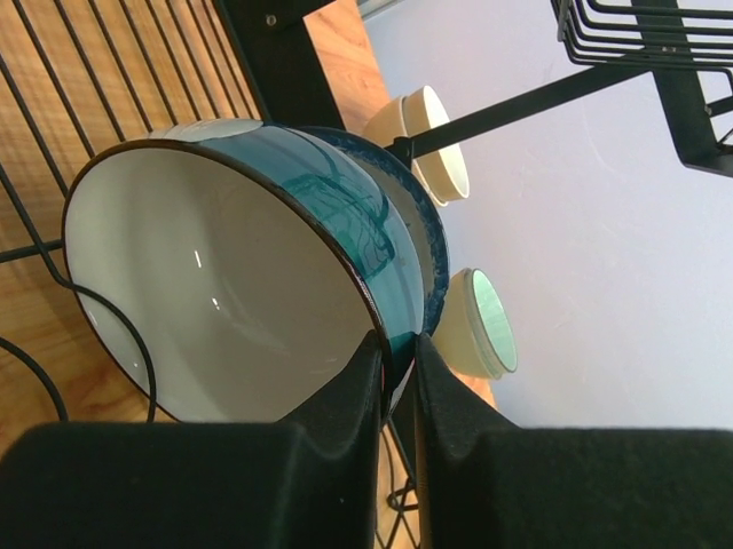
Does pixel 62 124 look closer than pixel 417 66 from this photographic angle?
Yes

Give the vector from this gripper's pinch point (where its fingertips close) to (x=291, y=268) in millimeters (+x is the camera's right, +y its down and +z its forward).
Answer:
(-34, -22, 16)

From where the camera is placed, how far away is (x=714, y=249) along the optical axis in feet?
2.032

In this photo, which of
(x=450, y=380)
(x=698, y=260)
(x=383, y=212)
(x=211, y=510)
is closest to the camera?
(x=211, y=510)

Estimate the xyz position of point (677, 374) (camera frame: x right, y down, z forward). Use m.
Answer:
(0.439, 0.141, 0.663)

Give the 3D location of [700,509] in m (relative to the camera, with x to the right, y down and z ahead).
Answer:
(0.021, 0.015, 0.029)

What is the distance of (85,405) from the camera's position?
18.3cm

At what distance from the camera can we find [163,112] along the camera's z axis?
10.48 inches

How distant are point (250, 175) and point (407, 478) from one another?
0.326 metres

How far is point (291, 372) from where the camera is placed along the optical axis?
0.176 metres

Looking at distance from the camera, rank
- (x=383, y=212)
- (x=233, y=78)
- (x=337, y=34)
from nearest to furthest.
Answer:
(x=383, y=212) → (x=233, y=78) → (x=337, y=34)

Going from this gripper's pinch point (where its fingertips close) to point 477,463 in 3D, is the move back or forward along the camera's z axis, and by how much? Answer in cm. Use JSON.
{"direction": "back", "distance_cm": 11.5}

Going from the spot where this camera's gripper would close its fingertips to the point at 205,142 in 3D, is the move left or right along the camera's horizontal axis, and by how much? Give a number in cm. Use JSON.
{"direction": "left", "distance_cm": 4.9}

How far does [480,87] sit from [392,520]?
56.5 cm

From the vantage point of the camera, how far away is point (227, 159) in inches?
4.71

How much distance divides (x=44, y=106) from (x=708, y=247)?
715 mm

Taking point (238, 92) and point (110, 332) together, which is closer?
point (110, 332)

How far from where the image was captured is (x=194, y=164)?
0.144 m

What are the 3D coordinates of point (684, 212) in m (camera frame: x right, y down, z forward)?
(0.420, -0.083, 0.623)

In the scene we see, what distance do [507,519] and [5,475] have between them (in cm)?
3.3

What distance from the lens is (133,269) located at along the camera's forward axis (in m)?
0.168

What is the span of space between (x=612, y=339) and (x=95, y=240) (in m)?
0.690

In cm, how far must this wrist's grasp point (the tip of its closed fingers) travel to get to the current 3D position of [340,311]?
2.4

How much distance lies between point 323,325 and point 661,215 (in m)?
0.626

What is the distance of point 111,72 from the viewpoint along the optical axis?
243mm

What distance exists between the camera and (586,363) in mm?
700

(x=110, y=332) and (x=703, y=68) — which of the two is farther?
(x=703, y=68)
